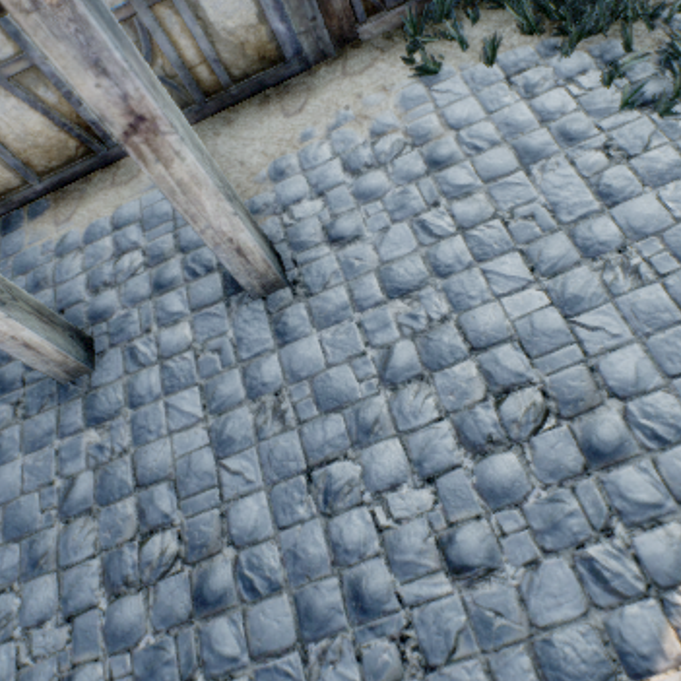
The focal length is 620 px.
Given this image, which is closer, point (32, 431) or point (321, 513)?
point (321, 513)

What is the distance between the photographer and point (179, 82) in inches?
176

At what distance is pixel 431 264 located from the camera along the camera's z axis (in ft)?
11.8

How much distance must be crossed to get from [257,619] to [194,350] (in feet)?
5.12

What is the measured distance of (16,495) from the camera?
376 centimetres

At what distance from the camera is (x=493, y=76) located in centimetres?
407

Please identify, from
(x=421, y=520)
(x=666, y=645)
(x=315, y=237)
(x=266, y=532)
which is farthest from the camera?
(x=315, y=237)

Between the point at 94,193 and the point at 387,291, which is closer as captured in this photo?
the point at 387,291

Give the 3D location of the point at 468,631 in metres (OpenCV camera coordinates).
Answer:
(0.54, 1.21, 2.77)

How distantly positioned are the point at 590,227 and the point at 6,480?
3.73m

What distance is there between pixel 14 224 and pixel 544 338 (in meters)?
4.18

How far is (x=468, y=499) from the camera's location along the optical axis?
299 centimetres

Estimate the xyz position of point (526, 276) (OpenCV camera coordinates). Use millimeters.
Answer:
(1005, -362, 3377)

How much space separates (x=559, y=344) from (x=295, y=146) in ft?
7.62

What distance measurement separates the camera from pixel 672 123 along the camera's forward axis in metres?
3.51

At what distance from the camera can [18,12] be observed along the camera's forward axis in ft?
6.73

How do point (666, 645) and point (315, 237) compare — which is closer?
point (666, 645)

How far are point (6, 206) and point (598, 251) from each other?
175 inches

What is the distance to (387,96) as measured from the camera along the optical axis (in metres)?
4.29

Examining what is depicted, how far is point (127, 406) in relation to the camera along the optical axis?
150 inches

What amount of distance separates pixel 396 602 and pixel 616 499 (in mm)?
1063

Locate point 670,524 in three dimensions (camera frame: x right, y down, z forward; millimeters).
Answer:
(1369, 751, 2707)

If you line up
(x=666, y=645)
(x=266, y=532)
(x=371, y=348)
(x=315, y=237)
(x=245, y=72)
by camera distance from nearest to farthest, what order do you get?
(x=666, y=645)
(x=266, y=532)
(x=371, y=348)
(x=315, y=237)
(x=245, y=72)
